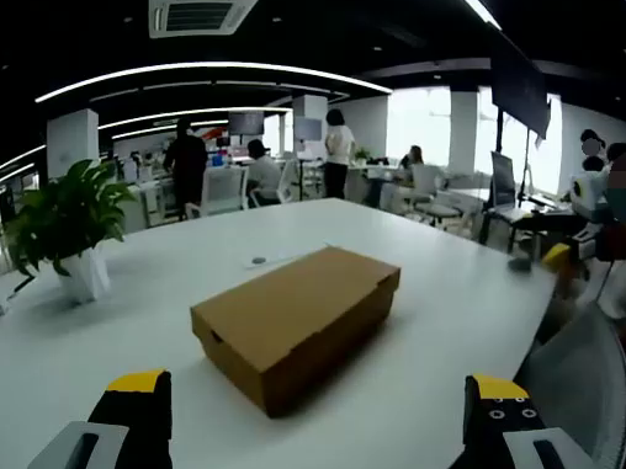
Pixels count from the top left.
**Question:** Estimate the distance between the camera and the spot at (240, 107).
**Answer:** 5.82 m

**Question:** Pick the nearer of the spot at (254, 174) and the spot at (227, 393).
**Answer:** The spot at (227, 393)

**Question:** Distance of the spot at (208, 70) from the lens?
**Answer:** 3.80 m

